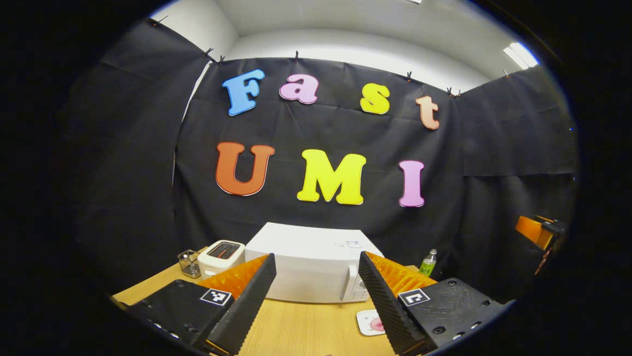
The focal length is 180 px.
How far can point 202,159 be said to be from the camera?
792mm

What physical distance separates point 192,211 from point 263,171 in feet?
1.598

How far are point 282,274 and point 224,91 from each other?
1092mm

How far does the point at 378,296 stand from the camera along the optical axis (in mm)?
76

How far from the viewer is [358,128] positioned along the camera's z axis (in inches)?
35.37

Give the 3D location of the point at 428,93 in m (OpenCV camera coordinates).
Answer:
(0.795, -0.692, 0.917)

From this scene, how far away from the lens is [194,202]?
0.771 meters

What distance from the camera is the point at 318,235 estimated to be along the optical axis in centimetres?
60.7

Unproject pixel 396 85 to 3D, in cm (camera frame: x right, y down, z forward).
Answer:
(52.6, -69.9, 91.2)

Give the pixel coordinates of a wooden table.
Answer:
(301, 330)

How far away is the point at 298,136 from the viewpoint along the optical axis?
0.879 meters

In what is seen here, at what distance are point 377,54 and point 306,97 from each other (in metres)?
0.751

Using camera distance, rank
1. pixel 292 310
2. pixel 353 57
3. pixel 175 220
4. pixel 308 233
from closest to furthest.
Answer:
pixel 292 310 → pixel 308 233 → pixel 175 220 → pixel 353 57

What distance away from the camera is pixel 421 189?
0.859 meters

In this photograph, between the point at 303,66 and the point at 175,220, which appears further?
the point at 303,66

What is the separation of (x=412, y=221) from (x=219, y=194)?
1072 mm

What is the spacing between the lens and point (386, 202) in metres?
0.863
